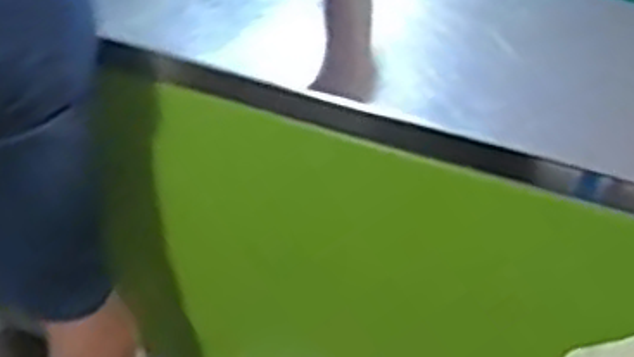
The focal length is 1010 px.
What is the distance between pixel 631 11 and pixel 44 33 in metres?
0.544

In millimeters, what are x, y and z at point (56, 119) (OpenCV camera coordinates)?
(-225, -52, 901)

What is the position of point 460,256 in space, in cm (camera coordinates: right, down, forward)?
(14.8, 8.0, 104.2)

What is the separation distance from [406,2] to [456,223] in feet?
0.745

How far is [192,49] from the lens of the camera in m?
0.956

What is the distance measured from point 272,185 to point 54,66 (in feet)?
0.920

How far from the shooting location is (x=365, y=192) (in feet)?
3.334

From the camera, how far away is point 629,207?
2.862 feet

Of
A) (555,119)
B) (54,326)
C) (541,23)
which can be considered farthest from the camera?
(54,326)

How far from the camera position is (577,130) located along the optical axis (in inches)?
34.21

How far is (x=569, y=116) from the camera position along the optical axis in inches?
34.56

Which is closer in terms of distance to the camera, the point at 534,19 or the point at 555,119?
the point at 555,119

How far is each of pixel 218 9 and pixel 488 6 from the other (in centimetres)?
26.5

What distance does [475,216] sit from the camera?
975 millimetres

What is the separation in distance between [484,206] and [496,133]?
11.0cm

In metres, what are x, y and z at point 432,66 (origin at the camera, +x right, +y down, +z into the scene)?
(0.108, -0.105, 0.935)

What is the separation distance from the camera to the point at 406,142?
0.897 meters

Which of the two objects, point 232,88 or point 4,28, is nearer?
point 4,28

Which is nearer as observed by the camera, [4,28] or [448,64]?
[4,28]

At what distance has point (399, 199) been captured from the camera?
3.286 feet

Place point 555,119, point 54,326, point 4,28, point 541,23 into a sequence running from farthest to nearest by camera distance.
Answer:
point 54,326, point 541,23, point 555,119, point 4,28

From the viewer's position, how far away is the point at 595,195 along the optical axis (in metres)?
0.876

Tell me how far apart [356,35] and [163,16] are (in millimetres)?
187
